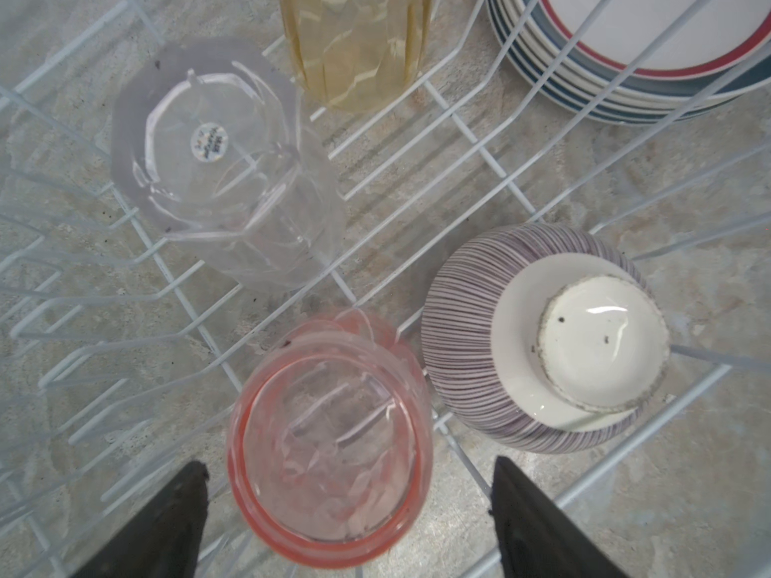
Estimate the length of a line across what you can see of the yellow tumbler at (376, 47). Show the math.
Actual size: about 7.2 cm
Edges: (289, 47), (424, 47)
Size in the image = 424 - 289 = 135 px
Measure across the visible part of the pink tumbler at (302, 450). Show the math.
Actual size: about 6.3 cm
Edges: (228, 469), (430, 418)
Size in the image = sqrt((430 - 228)^2 + (469 - 418)^2) = 208 px
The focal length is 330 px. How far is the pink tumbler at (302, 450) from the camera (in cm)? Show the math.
Distance = focal length * actual size / size in the image = 330 * 6.3 / 208 = 10.0 cm
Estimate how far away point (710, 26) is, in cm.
18.4
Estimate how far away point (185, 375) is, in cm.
22.2
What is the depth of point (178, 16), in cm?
24.5
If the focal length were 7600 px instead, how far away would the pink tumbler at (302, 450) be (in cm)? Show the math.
Distance = focal length * actual size / size in the image = 7600 * 6.3 / 208 = 230.2 cm
